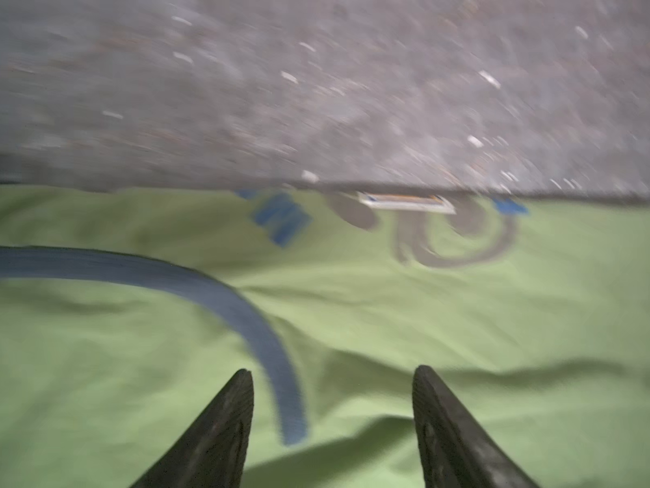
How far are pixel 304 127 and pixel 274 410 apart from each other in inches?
7.15

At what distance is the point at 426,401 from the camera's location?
7.9 cm

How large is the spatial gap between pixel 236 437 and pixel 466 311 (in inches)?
6.99

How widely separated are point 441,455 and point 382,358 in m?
0.125

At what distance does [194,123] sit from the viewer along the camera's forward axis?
0.609 feet

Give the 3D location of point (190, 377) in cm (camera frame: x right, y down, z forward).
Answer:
(-8.4, 7.8, 17.4)

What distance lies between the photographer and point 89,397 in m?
0.166

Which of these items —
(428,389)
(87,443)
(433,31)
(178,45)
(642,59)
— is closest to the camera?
(428,389)

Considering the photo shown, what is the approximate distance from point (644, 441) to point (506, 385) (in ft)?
0.450

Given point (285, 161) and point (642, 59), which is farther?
point (642, 59)

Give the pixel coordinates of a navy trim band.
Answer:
(265, 338)

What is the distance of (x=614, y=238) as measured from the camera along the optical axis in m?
0.226

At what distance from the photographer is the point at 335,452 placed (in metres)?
0.185

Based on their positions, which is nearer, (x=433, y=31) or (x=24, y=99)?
(x=24, y=99)

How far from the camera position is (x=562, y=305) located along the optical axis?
0.213 meters

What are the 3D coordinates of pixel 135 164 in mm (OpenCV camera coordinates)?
(-123, -49, 179)

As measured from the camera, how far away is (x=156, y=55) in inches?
7.28

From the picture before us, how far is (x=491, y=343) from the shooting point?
7.96 inches
